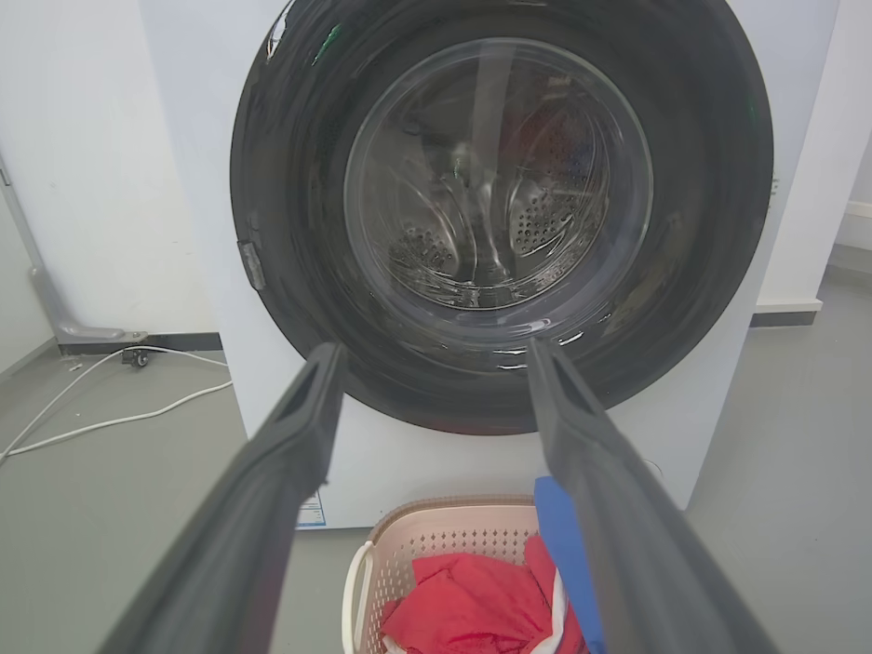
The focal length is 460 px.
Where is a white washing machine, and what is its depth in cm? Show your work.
Location: (475, 166)
Endpoints: (204, 263), (766, 263)
Apparent size = 766 - 204 = 562 px
Physical size ≈ 59.7 cm
Distance from the camera = focal length × physical size / apparent size = 460 × 59.7 / 562 = 48.9 cm
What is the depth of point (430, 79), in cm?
40.7
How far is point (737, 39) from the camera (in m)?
0.349
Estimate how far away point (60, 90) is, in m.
0.875
